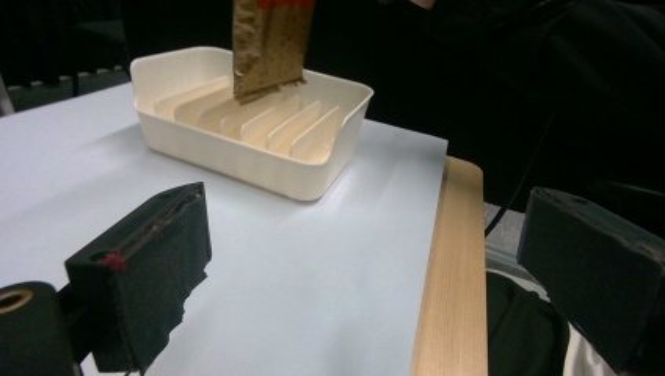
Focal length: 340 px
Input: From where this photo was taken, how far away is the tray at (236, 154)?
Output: 0.324 metres
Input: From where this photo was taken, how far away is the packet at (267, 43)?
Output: 0.308 metres
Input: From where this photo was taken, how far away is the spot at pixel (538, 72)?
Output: 0.333 metres
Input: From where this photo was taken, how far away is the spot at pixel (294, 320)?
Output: 0.227 metres
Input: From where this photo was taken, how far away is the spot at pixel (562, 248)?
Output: 0.077 metres
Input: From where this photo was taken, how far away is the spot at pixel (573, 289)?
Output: 0.074 metres
